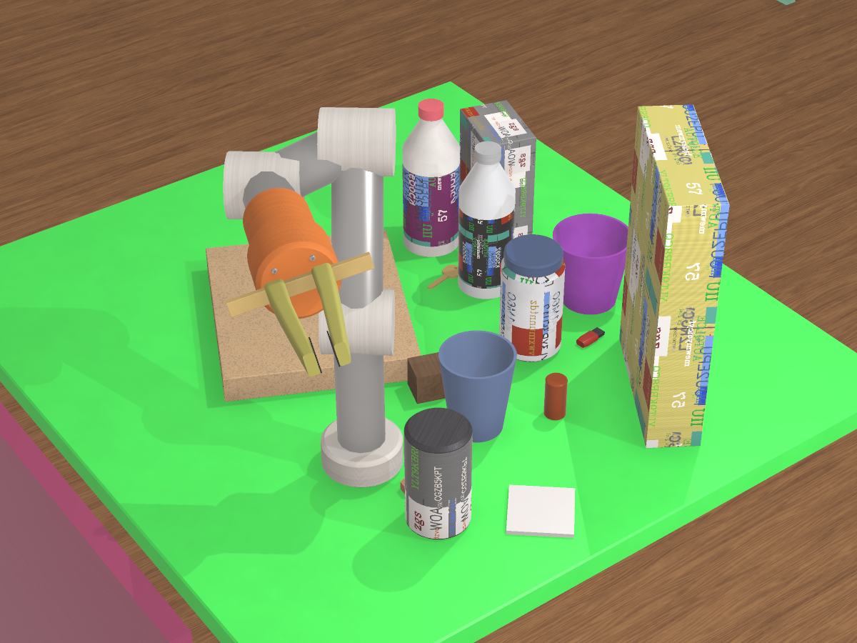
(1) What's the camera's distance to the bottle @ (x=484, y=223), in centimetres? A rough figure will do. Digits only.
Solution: 198
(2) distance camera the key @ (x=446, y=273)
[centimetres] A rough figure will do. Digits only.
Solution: 208
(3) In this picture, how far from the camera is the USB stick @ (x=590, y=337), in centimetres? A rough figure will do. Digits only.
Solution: 197
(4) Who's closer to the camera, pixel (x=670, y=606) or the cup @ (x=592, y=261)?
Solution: cup @ (x=592, y=261)
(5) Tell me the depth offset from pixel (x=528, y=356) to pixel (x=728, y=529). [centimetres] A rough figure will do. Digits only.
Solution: 112
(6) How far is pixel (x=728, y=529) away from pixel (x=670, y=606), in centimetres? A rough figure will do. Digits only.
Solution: 22
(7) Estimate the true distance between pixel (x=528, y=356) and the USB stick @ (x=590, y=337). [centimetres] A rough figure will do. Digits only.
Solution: 8
